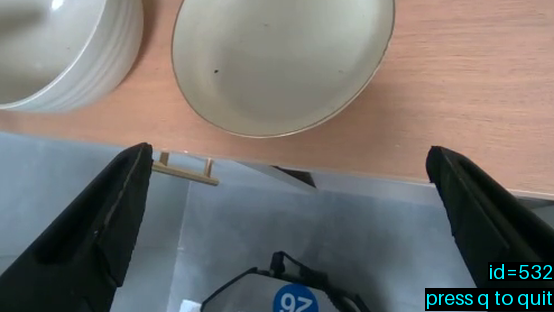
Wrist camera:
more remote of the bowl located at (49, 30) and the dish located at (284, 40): bowl
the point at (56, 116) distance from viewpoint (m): 0.32
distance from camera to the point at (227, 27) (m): 0.28
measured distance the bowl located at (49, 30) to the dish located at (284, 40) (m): 0.20
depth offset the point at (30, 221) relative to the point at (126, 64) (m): 0.37
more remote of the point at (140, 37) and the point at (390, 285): point at (390, 285)
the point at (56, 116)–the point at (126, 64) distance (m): 0.10
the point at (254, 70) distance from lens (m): 0.27
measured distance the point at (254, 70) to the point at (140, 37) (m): 0.09
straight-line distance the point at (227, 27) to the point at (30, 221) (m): 0.58
